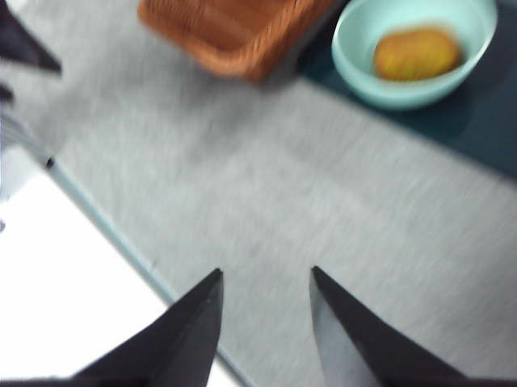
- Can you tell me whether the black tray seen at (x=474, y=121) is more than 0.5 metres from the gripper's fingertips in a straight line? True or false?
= false
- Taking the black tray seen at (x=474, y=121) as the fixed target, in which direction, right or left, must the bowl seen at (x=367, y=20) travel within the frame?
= right
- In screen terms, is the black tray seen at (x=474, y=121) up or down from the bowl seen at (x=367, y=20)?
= down
